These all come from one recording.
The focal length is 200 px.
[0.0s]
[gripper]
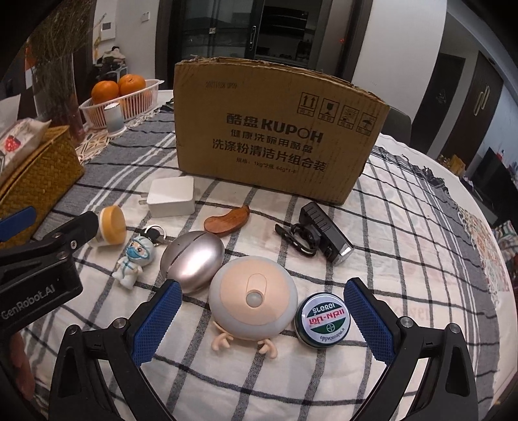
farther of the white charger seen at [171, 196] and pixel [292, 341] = white charger seen at [171, 196]
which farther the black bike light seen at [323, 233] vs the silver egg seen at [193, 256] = black bike light
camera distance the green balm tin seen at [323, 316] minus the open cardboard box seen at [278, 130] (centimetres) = -4.7
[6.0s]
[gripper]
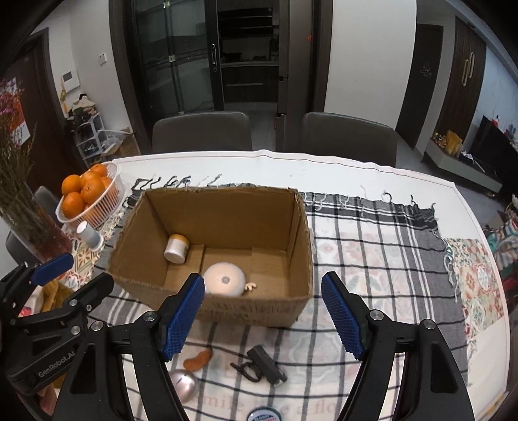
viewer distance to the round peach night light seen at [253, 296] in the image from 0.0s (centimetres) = 13.5
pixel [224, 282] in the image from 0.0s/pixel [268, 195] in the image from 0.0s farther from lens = pixel [268, 195] in the image from 0.0s
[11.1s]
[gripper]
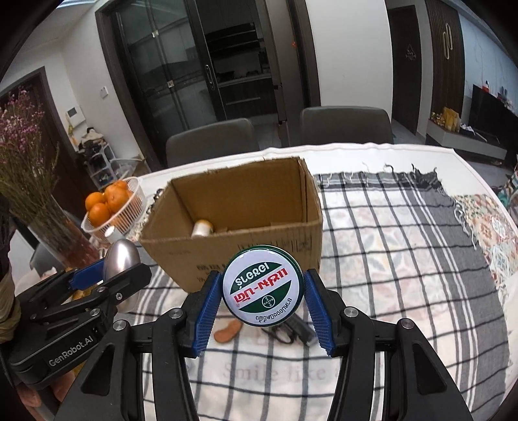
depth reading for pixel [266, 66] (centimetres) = 261.9
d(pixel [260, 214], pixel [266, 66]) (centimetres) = 347.3
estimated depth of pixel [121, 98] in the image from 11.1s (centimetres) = 111.6
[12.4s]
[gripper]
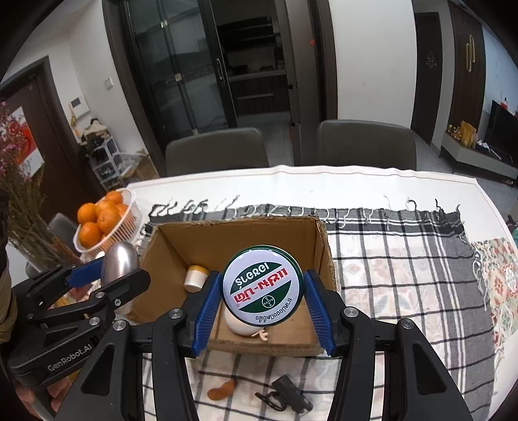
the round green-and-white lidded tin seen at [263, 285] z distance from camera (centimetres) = 10.7
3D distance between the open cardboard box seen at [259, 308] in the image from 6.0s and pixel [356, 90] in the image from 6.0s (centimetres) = 141.8
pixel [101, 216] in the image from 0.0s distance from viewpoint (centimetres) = 14.8
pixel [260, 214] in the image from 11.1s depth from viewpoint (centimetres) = 38.0
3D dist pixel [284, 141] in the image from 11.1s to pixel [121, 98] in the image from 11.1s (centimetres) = 154.1
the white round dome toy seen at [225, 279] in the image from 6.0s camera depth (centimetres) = 29.5
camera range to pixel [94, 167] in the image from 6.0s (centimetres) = 44.9
